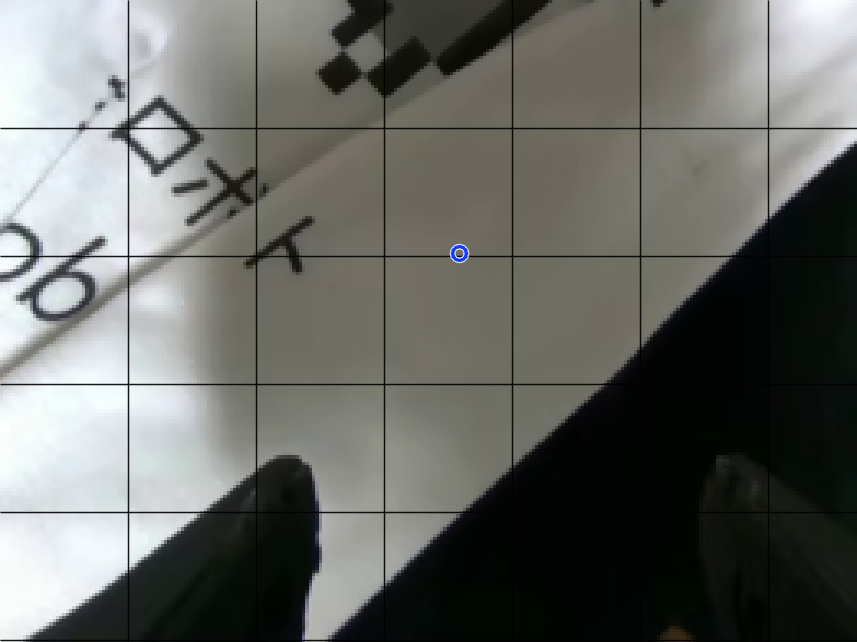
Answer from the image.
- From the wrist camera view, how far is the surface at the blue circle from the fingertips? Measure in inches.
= 2.3
